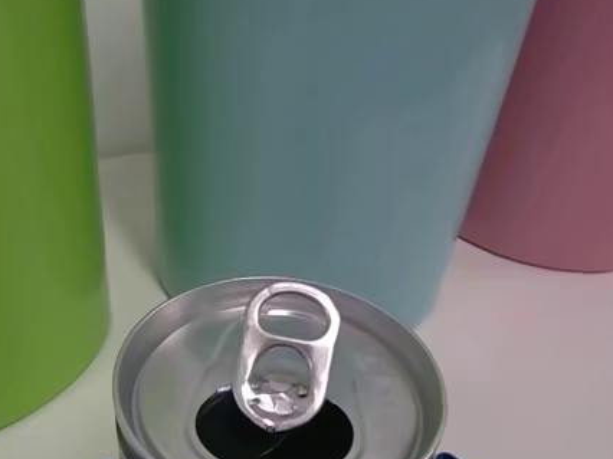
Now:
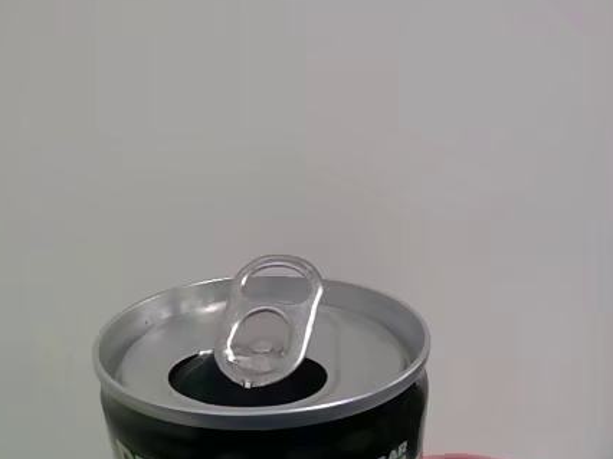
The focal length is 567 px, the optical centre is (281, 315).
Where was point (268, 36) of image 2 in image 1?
out of view
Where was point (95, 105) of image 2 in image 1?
out of view
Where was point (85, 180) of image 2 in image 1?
out of view
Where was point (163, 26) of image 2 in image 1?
out of view
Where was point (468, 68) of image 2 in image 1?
out of view
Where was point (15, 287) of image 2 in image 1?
out of view
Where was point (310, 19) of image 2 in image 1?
out of view
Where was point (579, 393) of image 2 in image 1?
out of view
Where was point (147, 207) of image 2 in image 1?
out of view
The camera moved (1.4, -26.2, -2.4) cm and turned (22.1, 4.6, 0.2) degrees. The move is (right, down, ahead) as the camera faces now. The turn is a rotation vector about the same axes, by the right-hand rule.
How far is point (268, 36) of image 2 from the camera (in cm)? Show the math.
In image 1: out of view, so can't triangulate
Depth by eye ≈ 40.1 cm
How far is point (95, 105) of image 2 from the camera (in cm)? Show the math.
In image 1: out of view, so can't triangulate
Depth by eye ≈ 34.0 cm
